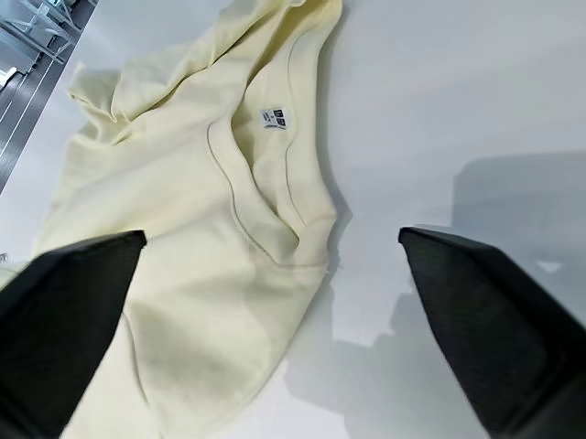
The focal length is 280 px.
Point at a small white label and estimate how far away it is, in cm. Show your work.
Location: (271, 120)
Edges: (262, 118), (285, 118)
Span in the image = 285 - 262 = 23 px
Real span ~ 1.3 cm
Depth = focal length * real span / span in the image = 280 * 1.3 / 23 = 15.8 cm
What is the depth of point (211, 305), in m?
0.140
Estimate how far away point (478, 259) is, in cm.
6.3
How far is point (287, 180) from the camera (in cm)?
13.9
